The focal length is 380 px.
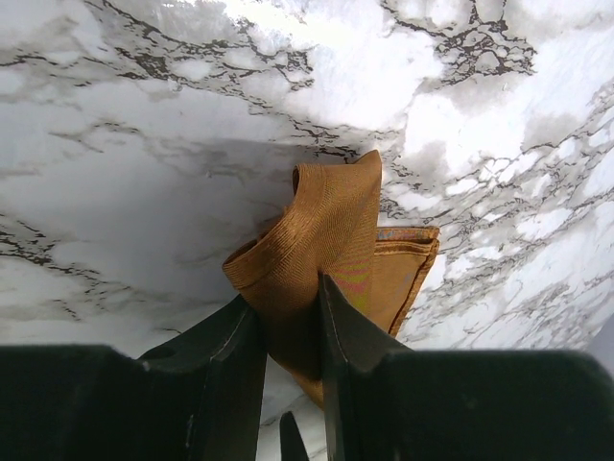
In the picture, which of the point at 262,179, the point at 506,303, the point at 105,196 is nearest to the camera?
the point at 105,196

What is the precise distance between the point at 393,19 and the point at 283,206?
7.3 centimetres

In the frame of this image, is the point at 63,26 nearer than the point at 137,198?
Yes

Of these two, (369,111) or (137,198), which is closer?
(137,198)

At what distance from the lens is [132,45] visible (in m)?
0.089

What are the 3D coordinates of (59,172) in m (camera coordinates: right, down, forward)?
(-0.063, -0.016, 0.095)

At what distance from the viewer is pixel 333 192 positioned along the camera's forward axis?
124 millimetres

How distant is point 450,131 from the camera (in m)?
0.166

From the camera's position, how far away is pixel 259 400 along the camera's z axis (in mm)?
114

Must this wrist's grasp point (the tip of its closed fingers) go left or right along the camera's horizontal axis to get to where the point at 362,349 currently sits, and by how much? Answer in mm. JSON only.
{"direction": "right", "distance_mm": 17}

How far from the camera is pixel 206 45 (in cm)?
9.8

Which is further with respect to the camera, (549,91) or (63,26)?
(549,91)

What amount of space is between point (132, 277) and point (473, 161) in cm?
16.2

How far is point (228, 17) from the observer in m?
0.097

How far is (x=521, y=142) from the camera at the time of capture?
201 mm

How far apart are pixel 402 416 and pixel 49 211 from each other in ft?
0.340

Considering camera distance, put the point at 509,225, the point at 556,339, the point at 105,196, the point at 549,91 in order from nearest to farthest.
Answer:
the point at 105,196, the point at 549,91, the point at 509,225, the point at 556,339

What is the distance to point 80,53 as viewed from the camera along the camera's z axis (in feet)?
0.278

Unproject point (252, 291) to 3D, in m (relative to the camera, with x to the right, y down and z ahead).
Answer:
(-0.017, 0.017, 0.115)

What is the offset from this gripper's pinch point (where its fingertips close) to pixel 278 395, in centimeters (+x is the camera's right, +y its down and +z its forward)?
(-1.0, 6.7, 5.3)

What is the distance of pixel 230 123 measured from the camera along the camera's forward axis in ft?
0.366

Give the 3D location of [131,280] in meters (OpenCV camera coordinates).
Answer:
(-0.057, 0.015, 0.121)

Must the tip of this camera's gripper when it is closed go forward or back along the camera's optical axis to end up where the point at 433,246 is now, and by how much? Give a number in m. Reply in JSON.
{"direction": "forward", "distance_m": 0.053}

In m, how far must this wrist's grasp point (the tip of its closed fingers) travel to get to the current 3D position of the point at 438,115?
0.092

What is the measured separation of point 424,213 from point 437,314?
0.100m

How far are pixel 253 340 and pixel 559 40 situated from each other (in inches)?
7.58

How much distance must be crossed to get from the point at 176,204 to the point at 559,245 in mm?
323
